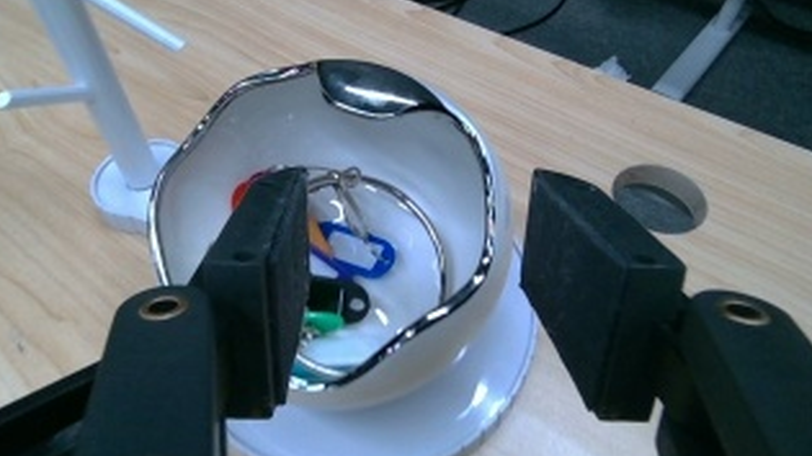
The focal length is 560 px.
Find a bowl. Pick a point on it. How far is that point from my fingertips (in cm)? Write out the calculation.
Where the fingertips would meet: at (417, 228), depth ≈ 11.2 cm
Bowl: at (364, 104), depth ≈ 19.4 cm
Forward = object depth − fingertip depth = 19.4 − 11.2 = 8.2 cm
Right of the fingertips ≈ -1.2 cm
Down from the fingertips ≈ -3.8 cm
Distance = √(forward² + right² + down²) = √(8.2² + (-1.2)² + (-3.8)²) = 9.1 cm
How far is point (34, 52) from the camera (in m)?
0.425
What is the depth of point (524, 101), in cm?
36.4
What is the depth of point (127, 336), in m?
0.063
